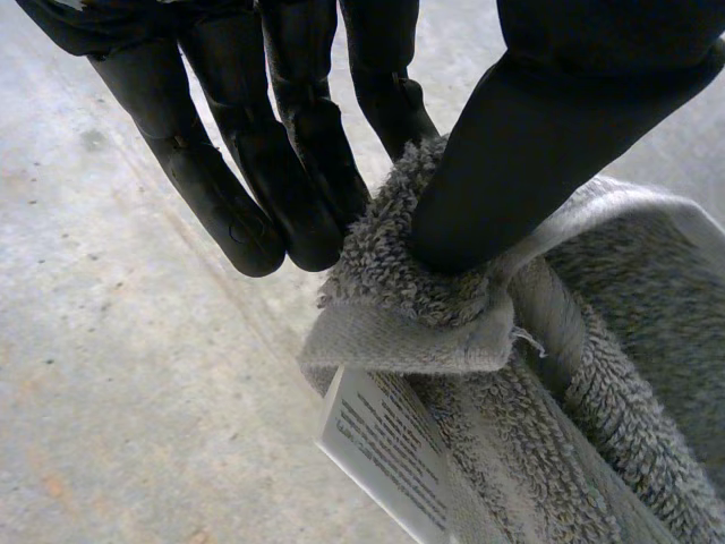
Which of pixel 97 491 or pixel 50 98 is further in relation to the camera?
pixel 50 98

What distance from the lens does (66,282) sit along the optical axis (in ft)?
2.246

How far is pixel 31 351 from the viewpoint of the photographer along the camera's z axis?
2.103ft

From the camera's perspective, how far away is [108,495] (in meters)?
0.608

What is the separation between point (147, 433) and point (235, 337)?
18.6 centimetres

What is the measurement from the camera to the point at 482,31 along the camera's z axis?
42.04 inches

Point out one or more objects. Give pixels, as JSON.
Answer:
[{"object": "white care label", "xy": [385, 455]}, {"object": "towel", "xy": [453, 341]}]

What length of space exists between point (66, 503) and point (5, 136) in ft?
1.950

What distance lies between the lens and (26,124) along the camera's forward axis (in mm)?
756

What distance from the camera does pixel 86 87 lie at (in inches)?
31.71

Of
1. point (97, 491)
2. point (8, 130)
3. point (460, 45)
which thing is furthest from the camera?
point (460, 45)

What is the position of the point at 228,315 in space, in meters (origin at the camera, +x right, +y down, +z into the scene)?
(-0.223, 0.066, 0.733)

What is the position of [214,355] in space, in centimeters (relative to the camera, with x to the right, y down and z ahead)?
(-23.7, 12.7, 70.7)

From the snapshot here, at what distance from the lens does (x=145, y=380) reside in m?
0.668

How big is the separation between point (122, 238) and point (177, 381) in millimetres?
256

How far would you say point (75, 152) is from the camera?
76.1 cm

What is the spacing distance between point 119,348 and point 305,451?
326 mm

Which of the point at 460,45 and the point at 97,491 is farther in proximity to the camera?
the point at 460,45
